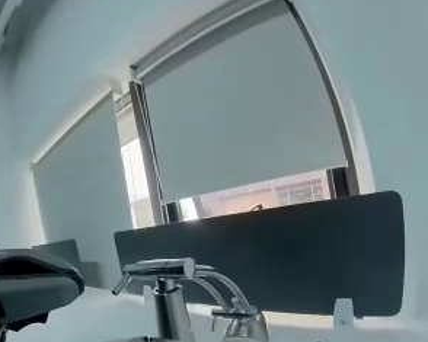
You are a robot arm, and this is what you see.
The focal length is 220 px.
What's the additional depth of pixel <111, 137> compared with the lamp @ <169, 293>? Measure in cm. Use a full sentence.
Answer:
Compared with the lamp @ <169, 293>, pixel <111, 137> is farther from the lens by 95.1 centimetres.
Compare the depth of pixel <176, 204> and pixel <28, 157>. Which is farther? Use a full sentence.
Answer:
Between pixel <28, 157> and pixel <176, 204>, the one that lies farther from the camera is pixel <28, 157>.
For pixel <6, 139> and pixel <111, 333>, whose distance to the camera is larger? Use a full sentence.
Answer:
Comparing pixel <6, 139> with pixel <111, 333>, the object at greater depth is pixel <6, 139>.
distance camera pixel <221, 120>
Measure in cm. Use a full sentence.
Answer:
The estimated depth of pixel <221, 120> from the camera is 86.6 centimetres.
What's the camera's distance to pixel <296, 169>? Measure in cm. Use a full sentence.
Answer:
In camera coordinates, pixel <296, 169> has a depth of 74.1 centimetres.
